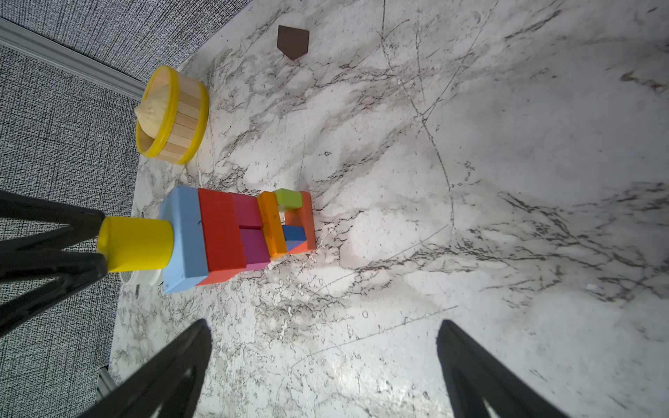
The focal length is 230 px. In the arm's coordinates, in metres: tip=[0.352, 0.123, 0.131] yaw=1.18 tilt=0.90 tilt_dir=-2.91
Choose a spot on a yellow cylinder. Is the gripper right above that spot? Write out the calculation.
Yellow cylinder: pixel (136, 244)
Spot straight below the gripper: (408, 296)
Gap right in the image ≈ -0.103 m
Gap up in the image ≈ 0.035 m
Image right, in the arm's axes = (cos(yaw), sin(yaw)) = (cos(1.18), sin(1.18)) = (0.381, 0.925)
Image up, in the arm's axes = (-sin(yaw), cos(yaw)) = (-0.925, 0.381)
Move = gap right × image right + gap up × image up = -0.103 × (0.381, 0.925) + 0.035 × (-0.925, 0.381) = (-0.072, -0.082) m
Goal = tip + move = (0.352, 0.123) + (-0.072, -0.082) = (0.280, 0.041) m
Length of the move = √((-0.072)² + (-0.082)²) = 0.109 m
Lined up (within 0.02 m)? 0.109 ≥ 0.02, so no
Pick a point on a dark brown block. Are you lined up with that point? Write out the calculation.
Dark brown block: pixel (293, 42)
Spot straight below the gripper: (408, 296)
Gap right in the image ≈ -0.113 m
Gap up in the image ≈ 0.275 m
Image right, in the arm's axes = (cos(yaw), sin(yaw)) = (cos(1.18), sin(1.18)) = (0.381, 0.925)
Image up, in the arm's axes = (-sin(yaw), cos(yaw)) = (-0.925, 0.381)
Move = gap right × image right + gap up × image up = -0.113 × (0.381, 0.925) + 0.275 × (-0.925, 0.381) = (-0.297, 0.000) m
Goal = tip + move = (0.352, 0.123) + (-0.297, 0.000) = (0.055, 0.123) m
Length of the move = √((-0.297)² + 0.000²) = 0.297 m
Lined up (within 0.02 m)? 0.297 ≥ 0.02, so no
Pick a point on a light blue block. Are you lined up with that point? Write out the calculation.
Light blue block: pixel (185, 235)
Spot straight below the gripper: (408, 296)
Gap right in the image ≈ -0.095 m
Gap up in the image ≈ 0.041 m
Image right, in the arm's axes = (cos(yaw), sin(yaw)) = (cos(1.18), sin(1.18)) = (0.381, 0.925)
Image up, in the arm's axes = (-sin(yaw), cos(yaw)) = (-0.925, 0.381)
Move = gap right × image right + gap up × image up = -0.095 × (0.381, 0.925) + 0.041 × (-0.925, 0.381) = (-0.074, -0.072) m
Goal = tip + move = (0.352, 0.123) + (-0.074, -0.072) = (0.278, 0.051) m
Length of the move = √((-0.074)² + (-0.072)²) = 0.103 m
Lined up (within 0.02 m)? 0.103 ≥ 0.02, so no
